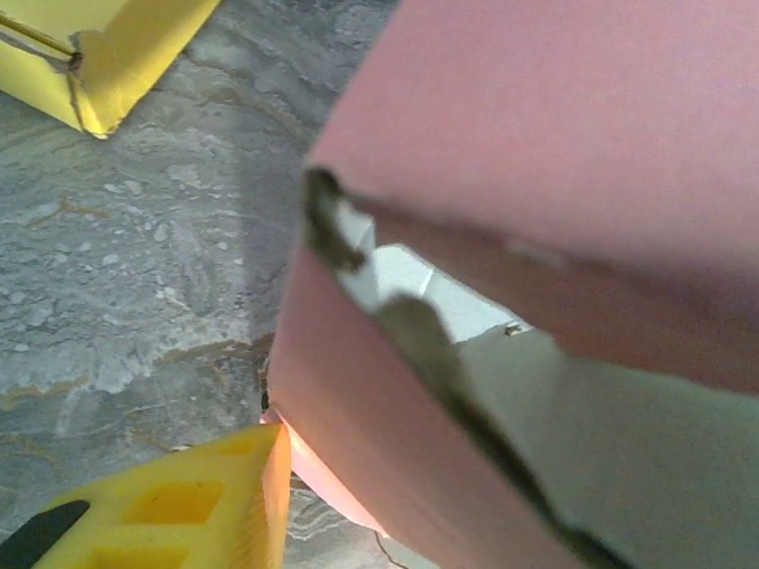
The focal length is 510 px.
the yellow box seen at (x=73, y=29) from fingertips, gripper axes: 7 cm left, 7 cm up, 7 cm forward
